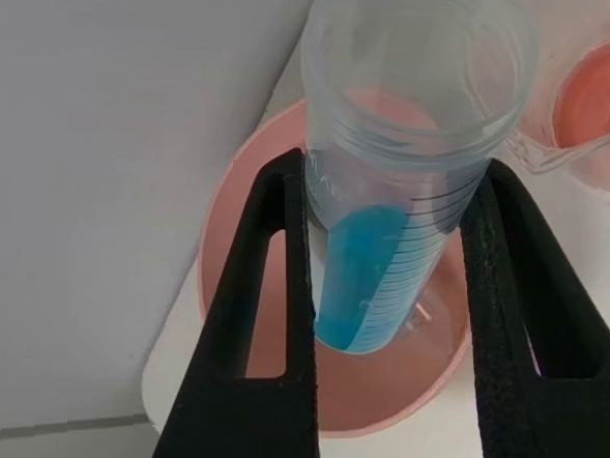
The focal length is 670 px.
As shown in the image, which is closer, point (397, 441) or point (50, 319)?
point (397, 441)

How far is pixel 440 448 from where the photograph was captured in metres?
0.34

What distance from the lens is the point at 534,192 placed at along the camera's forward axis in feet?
1.04

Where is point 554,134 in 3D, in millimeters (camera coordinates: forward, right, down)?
(310, 118, -45)

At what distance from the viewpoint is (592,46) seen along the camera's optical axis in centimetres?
30.7

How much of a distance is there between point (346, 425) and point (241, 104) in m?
0.21

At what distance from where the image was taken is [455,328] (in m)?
0.31

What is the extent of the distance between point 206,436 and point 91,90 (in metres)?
0.29

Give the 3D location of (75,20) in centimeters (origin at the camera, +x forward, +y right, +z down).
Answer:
(30.8, -10.6, -9.7)

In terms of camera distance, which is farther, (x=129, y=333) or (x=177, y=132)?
(x=129, y=333)

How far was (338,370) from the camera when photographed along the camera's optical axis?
1.095ft

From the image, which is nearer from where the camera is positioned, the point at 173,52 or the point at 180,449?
the point at 180,449

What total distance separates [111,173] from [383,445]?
20.5 cm

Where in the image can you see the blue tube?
(394, 150)

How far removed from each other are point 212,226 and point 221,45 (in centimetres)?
11.1

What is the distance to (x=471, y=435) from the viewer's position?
328 mm

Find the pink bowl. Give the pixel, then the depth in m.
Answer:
(342, 394), 0.315 m

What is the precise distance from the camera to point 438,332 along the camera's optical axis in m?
0.32

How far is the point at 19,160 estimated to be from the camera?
0.32 m
